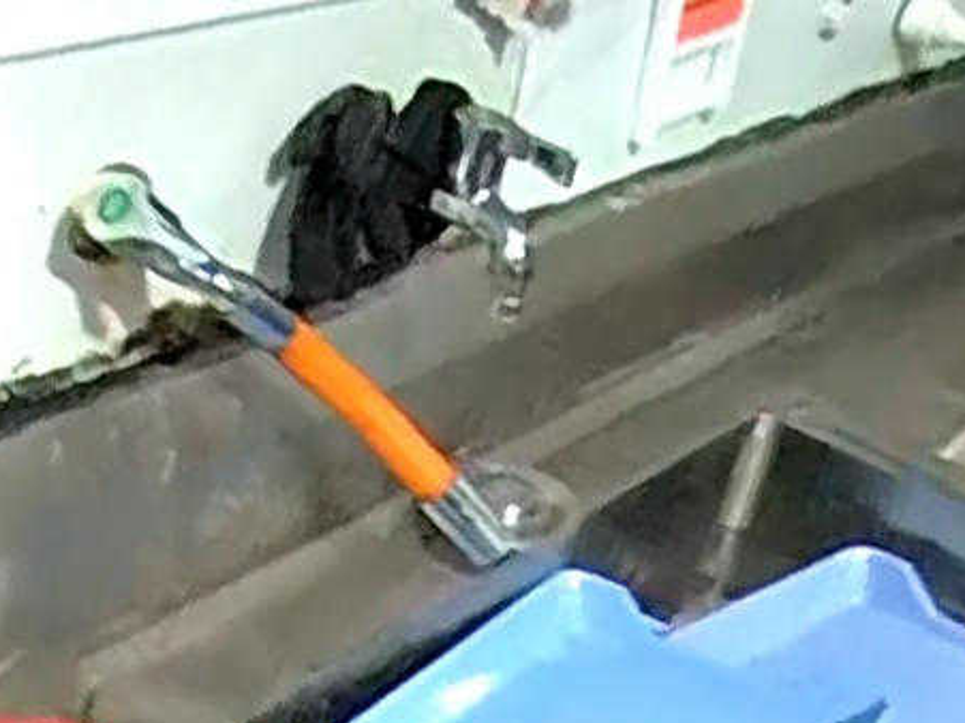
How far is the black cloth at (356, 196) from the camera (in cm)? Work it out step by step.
Opposite edges: (350, 84), (350, 297)
Real span ≈ 10.0 cm
Span in pixels = 297 − 84 = 213 px
Focal length ≈ 1540 px
Depth = focal length × real span ÷ span in pixels = 1540 × 10.0 ÷ 213 = 72.3 cm
